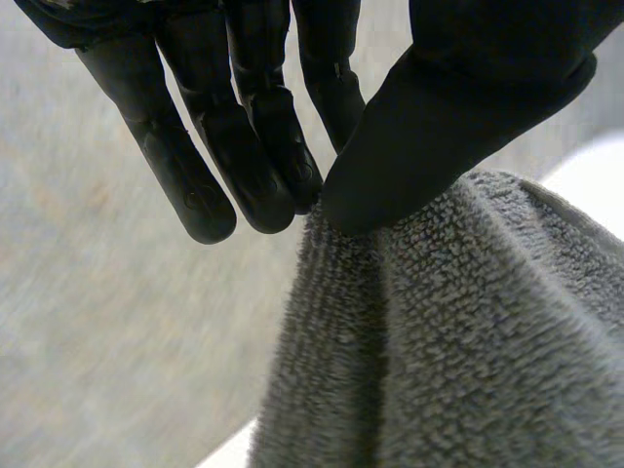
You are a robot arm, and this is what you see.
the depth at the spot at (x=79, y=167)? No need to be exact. Around 532 mm
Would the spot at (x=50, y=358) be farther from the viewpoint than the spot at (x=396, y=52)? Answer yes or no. No
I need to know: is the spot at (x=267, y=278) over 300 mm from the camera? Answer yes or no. Yes
